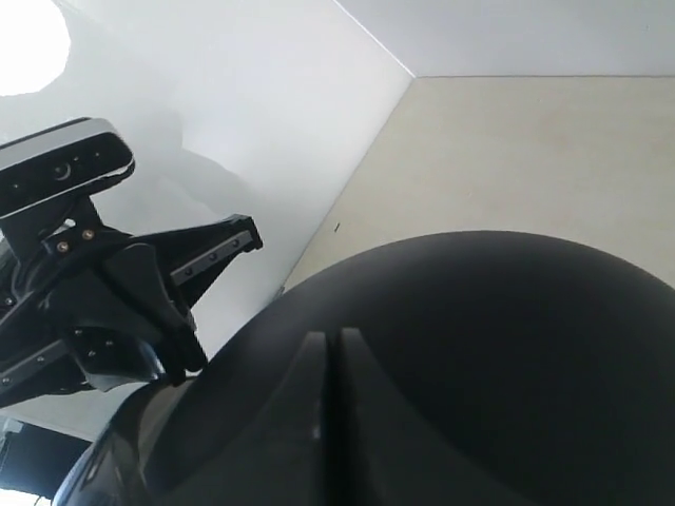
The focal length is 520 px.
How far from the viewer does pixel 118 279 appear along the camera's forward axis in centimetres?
23.9

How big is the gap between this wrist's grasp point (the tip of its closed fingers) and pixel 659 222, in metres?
0.490

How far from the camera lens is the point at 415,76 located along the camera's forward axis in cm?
102.6

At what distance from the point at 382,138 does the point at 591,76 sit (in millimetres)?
413

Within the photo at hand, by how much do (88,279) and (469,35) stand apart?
2.276 ft

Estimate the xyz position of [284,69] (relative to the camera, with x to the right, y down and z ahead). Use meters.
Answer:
(-0.091, -0.277, 0.905)

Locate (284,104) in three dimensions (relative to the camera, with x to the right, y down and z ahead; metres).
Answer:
(-0.092, -0.219, 0.922)

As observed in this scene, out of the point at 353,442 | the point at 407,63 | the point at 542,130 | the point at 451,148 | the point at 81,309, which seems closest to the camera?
the point at 353,442

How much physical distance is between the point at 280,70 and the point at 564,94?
462mm

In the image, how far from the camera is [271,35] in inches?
34.54

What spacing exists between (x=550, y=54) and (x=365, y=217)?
14.97 inches

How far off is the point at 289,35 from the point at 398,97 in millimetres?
252

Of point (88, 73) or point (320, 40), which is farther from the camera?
point (320, 40)

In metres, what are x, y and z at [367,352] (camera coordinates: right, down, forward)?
(0.006, 0.025, 0.105)

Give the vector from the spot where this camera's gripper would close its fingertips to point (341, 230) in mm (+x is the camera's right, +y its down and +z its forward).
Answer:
(9, -29, 834)

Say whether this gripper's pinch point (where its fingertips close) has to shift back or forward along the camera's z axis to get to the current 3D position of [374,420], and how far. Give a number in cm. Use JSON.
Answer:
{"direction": "back", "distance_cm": 4.0}

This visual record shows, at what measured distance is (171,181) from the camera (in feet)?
2.814

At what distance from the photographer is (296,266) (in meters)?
1.015

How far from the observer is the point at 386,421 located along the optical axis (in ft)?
0.263

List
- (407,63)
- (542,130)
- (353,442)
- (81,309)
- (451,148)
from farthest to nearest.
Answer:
(407,63) → (451,148) → (542,130) → (81,309) → (353,442)

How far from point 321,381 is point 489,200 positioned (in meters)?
0.637

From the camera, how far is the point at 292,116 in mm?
937

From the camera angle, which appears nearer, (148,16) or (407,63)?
(148,16)

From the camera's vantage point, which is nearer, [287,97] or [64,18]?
[64,18]

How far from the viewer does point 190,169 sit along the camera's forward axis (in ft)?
2.846

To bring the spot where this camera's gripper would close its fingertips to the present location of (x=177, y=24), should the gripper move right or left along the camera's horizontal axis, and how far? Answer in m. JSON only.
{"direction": "left", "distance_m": 0.240}

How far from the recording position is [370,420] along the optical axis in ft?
0.265
